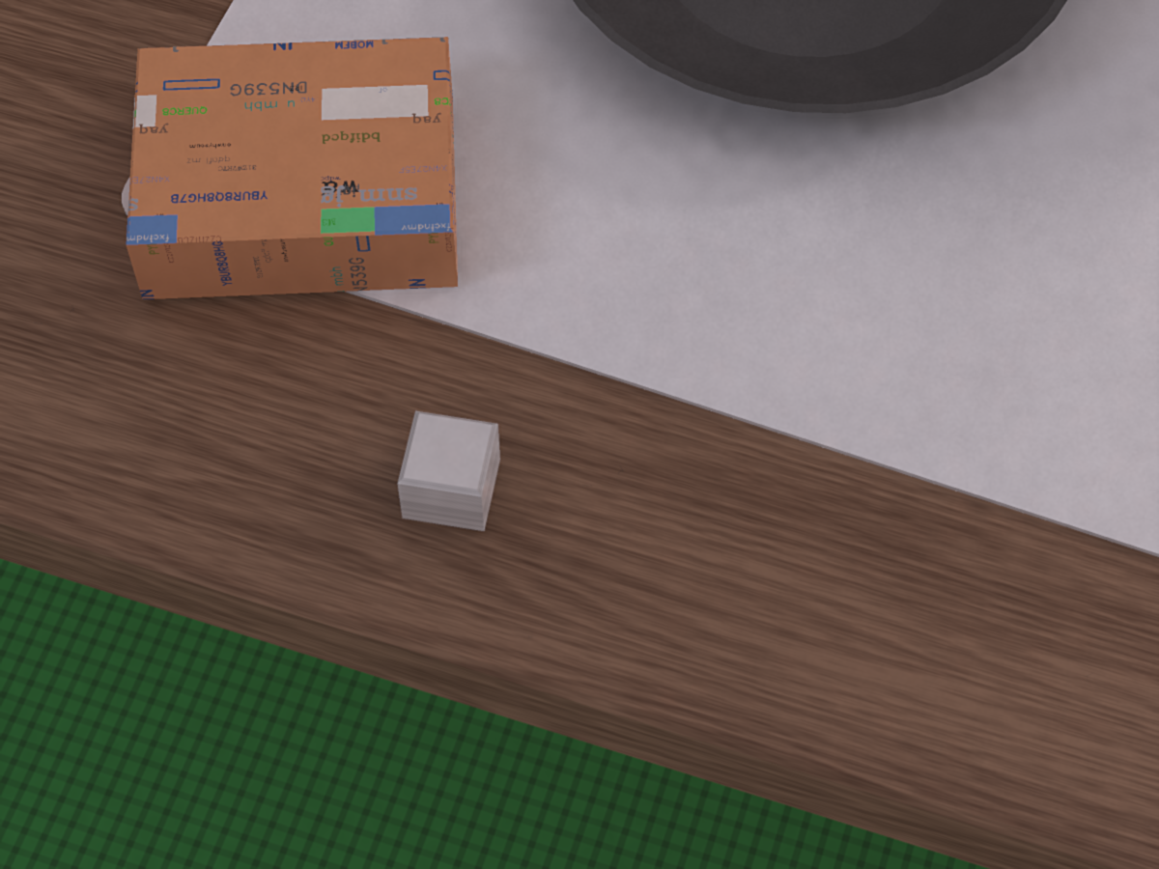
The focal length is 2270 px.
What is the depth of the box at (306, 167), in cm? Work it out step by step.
True span ≈ 8.6 cm
Edges: (131, 174), (454, 162)
Span in pixels = sqrt((454 - 131)^2 + (174 - 162)^2) = 323 px
Distance from the camera = focal length * true span / span in pixels = 2270 * 8.6 / 323 = 60.4 cm
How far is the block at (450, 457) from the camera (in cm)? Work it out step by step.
True span ≈ 2.8 cm
Edges: (440, 523), (457, 417)
Span in pixels = sqrt((457 - 440)^2 + (523 - 417)^2) = 107 px
Distance from the camera = focal length * true span / span in pixels = 2270 * 2.8 / 107 = 59.4 cm
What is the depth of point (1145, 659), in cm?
56.8
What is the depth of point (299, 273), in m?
0.611
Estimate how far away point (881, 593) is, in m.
0.577
